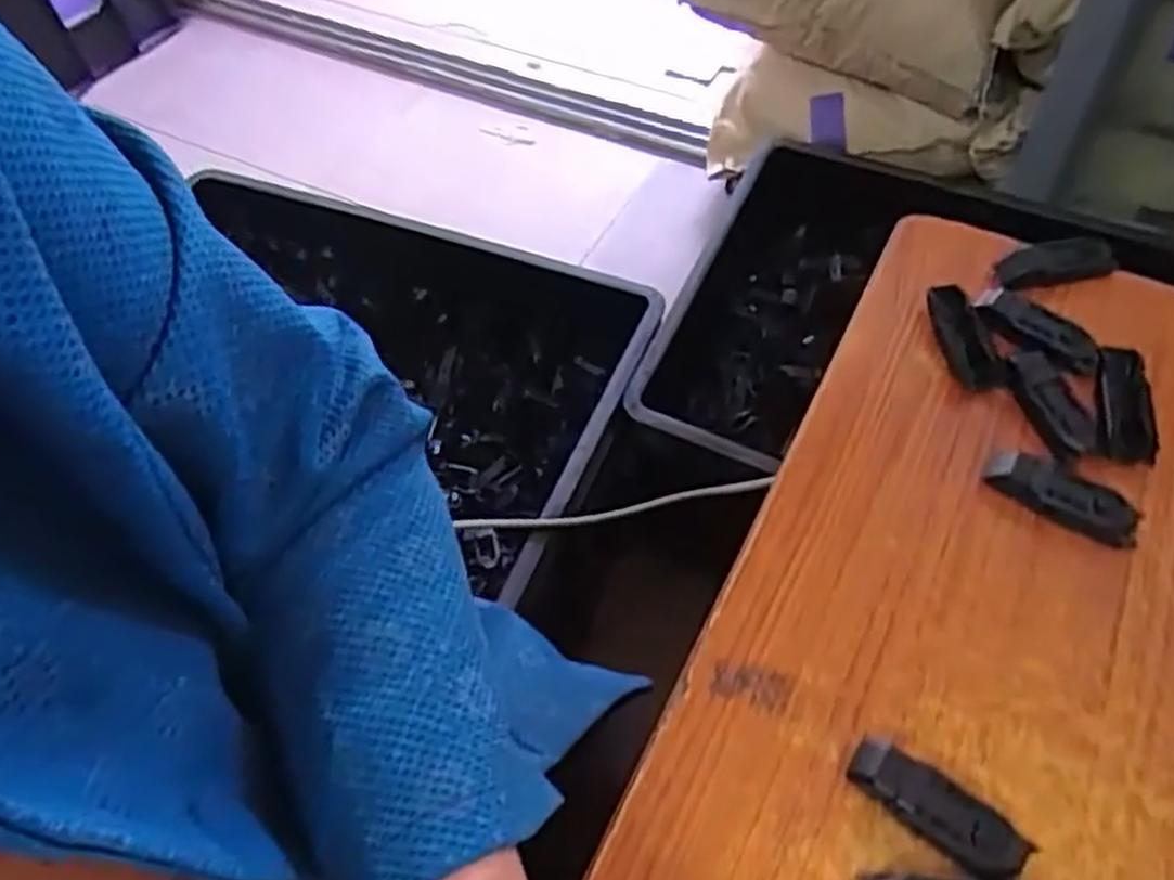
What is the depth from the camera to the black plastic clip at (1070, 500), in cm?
39.8
